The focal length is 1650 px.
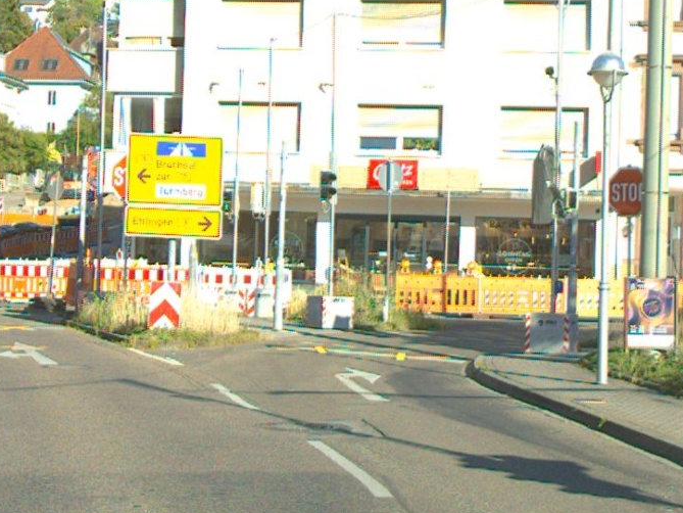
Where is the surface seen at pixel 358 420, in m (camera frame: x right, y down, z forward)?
(0.16, 1.46, 15.47)

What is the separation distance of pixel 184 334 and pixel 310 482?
1544 centimetres

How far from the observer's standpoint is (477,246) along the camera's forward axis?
4886 cm

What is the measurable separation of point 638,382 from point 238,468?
29.2ft

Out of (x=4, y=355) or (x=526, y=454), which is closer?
(x=526, y=454)

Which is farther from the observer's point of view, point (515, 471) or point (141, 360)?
point (141, 360)

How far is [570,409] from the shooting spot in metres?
16.9

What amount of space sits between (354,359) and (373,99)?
83.8ft

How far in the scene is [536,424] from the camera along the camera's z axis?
15.6 meters

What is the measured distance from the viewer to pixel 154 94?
5053 cm

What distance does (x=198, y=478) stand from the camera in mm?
11031

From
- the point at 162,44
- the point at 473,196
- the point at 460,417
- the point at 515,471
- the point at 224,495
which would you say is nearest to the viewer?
the point at 224,495

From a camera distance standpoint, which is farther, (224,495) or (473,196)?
(473,196)

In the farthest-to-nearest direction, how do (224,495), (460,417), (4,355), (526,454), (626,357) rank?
(4,355)
(626,357)
(460,417)
(526,454)
(224,495)

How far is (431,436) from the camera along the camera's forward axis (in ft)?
46.3

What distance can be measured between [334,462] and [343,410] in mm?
4226

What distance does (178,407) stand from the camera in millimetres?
16557

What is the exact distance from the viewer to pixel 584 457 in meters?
12.9

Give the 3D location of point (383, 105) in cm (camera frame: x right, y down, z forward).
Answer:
(124, -427, 4921)

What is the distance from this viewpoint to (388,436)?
46.2 feet

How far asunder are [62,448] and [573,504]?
427 cm

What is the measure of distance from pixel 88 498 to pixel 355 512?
169 centimetres

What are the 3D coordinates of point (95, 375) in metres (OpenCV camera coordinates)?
(-3.05, 1.40, 20.24)
